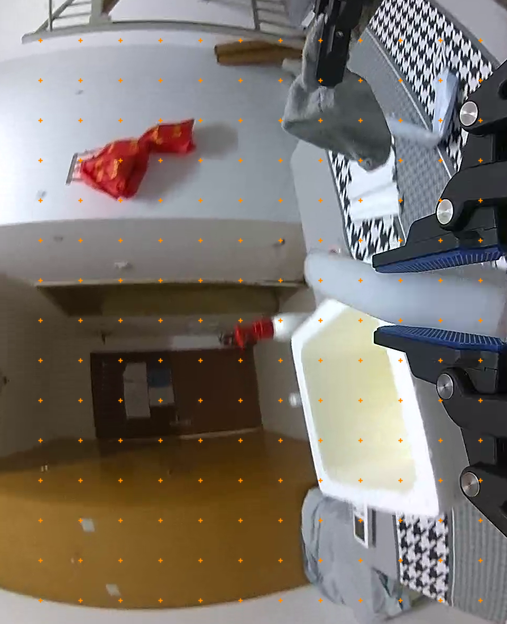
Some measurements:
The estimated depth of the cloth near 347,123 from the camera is 19.7 centimeters.
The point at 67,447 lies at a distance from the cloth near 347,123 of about 345.1 centimeters.
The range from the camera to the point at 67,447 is 264.3 centimeters.
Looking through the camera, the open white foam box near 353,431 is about 30.5 centimeters away.
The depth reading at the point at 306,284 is 245.6 centimeters.
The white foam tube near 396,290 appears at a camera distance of 11.6 centimeters.
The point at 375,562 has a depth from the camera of 43.1 centimeters.
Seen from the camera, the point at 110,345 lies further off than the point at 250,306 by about 62.3 centimeters.
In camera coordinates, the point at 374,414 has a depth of 31.5 centimeters.
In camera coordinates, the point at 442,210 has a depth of 7.1 centimeters.
